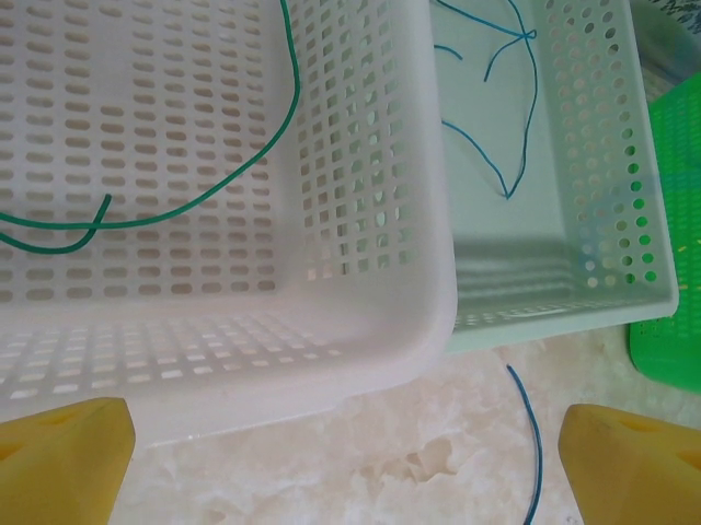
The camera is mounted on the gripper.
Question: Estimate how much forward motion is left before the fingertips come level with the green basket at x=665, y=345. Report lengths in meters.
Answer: around 0.247 m

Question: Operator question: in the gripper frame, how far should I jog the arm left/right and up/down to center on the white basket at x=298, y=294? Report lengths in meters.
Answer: left: 0.028 m and down: 0.054 m

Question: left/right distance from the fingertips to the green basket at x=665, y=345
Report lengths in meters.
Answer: right: 0.288 m

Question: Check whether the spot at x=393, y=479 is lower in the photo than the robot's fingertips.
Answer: yes

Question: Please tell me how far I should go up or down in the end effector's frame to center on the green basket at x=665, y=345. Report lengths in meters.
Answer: down: 0.161 m

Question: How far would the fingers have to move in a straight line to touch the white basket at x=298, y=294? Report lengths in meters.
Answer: around 0.162 m

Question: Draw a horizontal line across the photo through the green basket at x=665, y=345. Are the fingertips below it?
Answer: yes

